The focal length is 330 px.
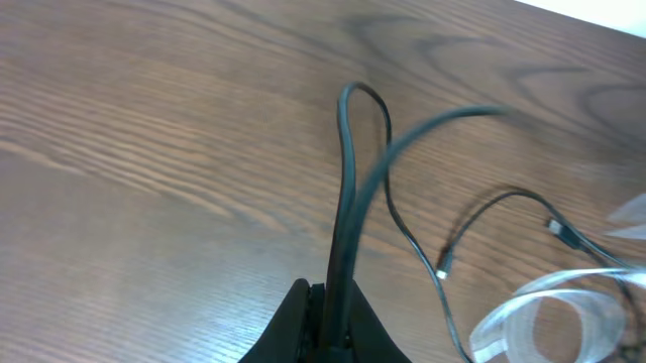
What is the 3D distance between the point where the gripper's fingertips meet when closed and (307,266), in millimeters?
252

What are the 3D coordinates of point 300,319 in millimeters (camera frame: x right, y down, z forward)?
(-5, 29, 69)

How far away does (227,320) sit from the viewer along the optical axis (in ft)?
1.076

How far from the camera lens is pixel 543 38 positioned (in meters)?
0.402

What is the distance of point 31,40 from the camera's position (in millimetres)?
360

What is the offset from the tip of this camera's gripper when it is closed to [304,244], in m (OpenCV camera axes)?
(-0.021, 0.032, 0.249)

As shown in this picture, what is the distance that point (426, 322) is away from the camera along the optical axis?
340 mm

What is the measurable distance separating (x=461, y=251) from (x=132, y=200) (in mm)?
353

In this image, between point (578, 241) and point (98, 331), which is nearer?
point (98, 331)

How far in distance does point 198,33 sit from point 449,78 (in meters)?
0.296

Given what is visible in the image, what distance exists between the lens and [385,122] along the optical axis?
0.371 m

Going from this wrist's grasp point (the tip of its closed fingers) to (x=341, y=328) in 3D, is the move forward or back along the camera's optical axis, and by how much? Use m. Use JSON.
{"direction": "back", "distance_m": 0.022}

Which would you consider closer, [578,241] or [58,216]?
[58,216]

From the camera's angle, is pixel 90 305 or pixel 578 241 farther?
pixel 578 241

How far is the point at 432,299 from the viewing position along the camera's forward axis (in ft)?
1.128

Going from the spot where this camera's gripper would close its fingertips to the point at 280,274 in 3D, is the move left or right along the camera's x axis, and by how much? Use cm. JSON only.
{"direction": "left", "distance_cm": 4.6}

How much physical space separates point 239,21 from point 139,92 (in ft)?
0.453

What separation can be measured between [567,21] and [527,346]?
1.286 ft

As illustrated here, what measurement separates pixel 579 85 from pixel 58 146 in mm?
601

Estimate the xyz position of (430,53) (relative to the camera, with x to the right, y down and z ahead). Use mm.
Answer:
(125, -152, 389)

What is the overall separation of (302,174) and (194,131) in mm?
127

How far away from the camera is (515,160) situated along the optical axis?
1.229ft

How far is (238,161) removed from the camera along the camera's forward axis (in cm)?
35.4

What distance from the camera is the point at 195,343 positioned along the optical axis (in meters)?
0.322

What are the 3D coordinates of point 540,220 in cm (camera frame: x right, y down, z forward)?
(24.1, 4.3, 36.5)
